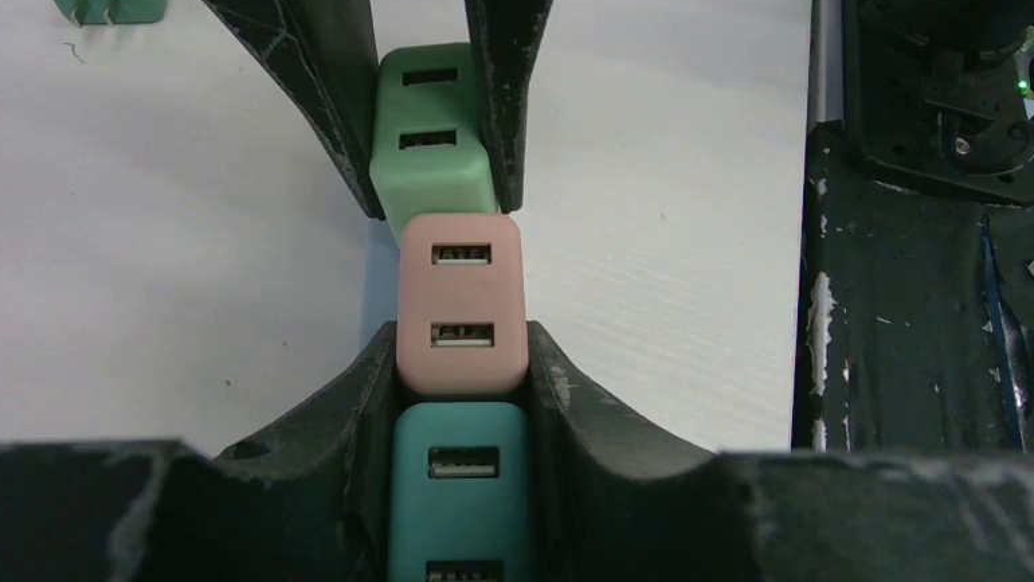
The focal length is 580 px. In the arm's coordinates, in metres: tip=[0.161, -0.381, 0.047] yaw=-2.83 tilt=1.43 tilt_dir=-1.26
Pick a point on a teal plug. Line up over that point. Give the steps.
Teal plug: pixel (462, 527)
Going straight down, the gripper lands at: (466, 334)
Offset right in the image: about -0.001 m
Offset up in the image: about -0.049 m
Image right, in the arm's axes = (cos(yaw), sin(yaw)) = (cos(-2.83), sin(-2.83)) = (-0.952, -0.307)
Image up, in the arm's axes = (-sin(yaw), cos(yaw)) = (0.307, -0.952)
Move = offset right * image right + offset up * image up = -0.001 * (-0.952, -0.307) + (-0.049) * (0.307, -0.952) = (-0.014, 0.047) m
New position = tip + move = (0.161, -0.381) + (-0.014, 0.047) = (0.147, -0.334) m
Length of the move = sqrt((-0.014)^2 + 0.047^2) = 0.049 m
Lined up before the move (within 0.02 m)? 0.049 >= 0.02, so no
